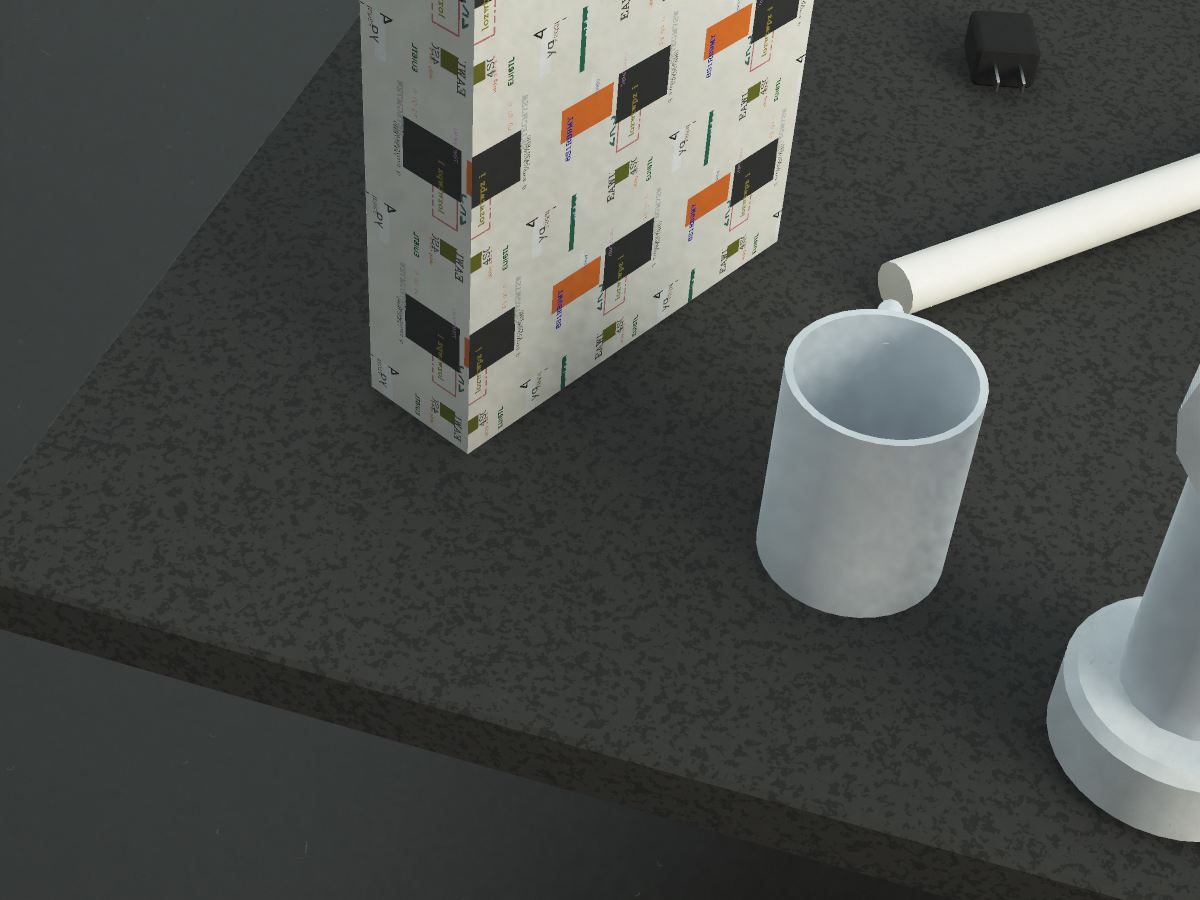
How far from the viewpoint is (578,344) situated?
80.0 cm

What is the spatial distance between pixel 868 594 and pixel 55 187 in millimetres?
1349

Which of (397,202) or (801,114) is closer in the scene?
(397,202)

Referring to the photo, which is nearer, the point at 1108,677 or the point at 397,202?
the point at 1108,677

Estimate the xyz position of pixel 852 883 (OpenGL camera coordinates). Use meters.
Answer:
(0.176, -0.302, -1.366)

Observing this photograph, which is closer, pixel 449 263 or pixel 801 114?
pixel 449 263

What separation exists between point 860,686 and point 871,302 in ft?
0.717

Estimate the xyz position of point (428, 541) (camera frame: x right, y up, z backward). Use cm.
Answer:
(-6.5, -3.5, -74.4)

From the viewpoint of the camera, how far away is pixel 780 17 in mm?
789

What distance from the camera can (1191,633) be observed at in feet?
2.046

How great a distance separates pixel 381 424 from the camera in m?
0.789

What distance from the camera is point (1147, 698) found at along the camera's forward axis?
65.4 centimetres

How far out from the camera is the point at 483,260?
2.351 feet

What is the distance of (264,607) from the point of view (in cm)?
71.6

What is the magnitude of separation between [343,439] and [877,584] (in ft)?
0.722

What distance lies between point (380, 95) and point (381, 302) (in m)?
0.097

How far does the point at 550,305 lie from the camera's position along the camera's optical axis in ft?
2.520

